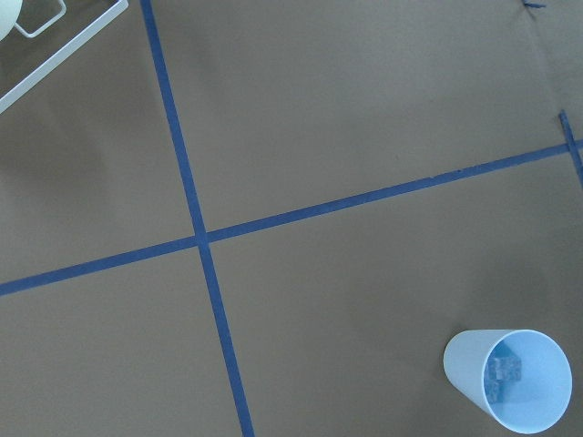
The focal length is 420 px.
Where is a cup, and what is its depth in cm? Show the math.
Position in the image: (533, 402)
Edges: (482, 409), (540, 332)
Span in the image = √((540 − 482)² + (409 − 332)²) = 96 px
True span ≈ 8.1 cm
Distance = focal length × true span / span in the image = 420 × 8.1 / 96 = 35.4 cm
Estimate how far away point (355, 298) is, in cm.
40.7
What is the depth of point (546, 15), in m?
0.487
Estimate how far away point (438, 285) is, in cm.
42.0
